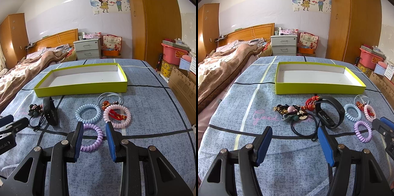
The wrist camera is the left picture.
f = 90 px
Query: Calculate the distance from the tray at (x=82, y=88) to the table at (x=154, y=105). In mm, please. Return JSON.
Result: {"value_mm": 186}
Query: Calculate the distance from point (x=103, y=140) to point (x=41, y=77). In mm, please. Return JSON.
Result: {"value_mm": 410}
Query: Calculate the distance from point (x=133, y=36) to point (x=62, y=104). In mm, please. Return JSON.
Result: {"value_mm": 1686}
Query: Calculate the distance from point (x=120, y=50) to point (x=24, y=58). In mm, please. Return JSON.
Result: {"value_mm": 2212}
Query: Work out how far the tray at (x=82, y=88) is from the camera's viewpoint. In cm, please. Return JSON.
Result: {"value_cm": 23.3}
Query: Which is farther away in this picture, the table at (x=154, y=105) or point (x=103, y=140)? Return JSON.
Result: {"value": "table at (x=154, y=105)"}
